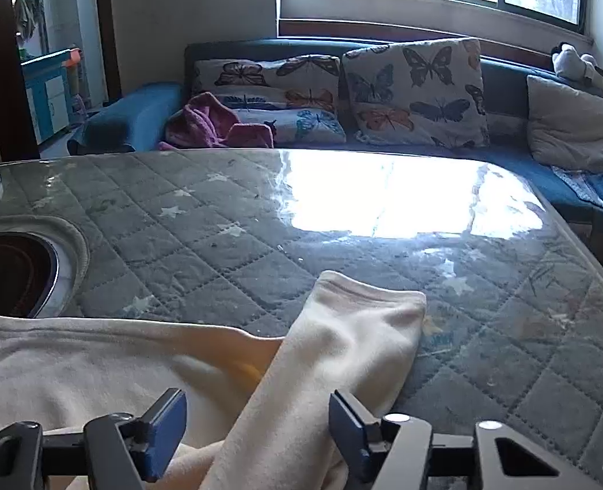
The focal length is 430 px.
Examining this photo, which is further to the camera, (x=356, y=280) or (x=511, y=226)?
(x=511, y=226)

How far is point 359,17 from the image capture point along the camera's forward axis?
7.306 ft

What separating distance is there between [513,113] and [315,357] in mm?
1969

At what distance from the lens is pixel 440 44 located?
1.599 metres

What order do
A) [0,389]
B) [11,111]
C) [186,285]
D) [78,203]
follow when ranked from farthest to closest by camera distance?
[11,111]
[78,203]
[186,285]
[0,389]

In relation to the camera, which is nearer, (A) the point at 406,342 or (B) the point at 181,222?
(A) the point at 406,342

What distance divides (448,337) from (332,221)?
0.165 m

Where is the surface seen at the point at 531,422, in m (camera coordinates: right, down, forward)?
(0.137, 0.097, 0.204)

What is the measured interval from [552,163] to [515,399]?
1.766 meters

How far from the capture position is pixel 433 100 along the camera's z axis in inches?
65.30

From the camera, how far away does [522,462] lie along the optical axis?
0.238 ft

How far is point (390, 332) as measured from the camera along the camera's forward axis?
0.772 ft

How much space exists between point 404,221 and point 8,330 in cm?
34.9

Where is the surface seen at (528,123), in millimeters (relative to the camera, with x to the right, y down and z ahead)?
(1073, -593, 1738)

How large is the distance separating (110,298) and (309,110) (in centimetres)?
148.8

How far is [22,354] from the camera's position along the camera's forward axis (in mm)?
226

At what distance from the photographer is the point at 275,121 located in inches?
60.36

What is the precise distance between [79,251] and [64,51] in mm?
3453

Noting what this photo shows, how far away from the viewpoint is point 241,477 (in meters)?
0.131

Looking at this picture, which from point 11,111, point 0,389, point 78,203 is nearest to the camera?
point 0,389

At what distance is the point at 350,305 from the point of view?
10.17 inches

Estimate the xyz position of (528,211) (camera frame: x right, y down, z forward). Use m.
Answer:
(0.259, -0.044, 0.434)
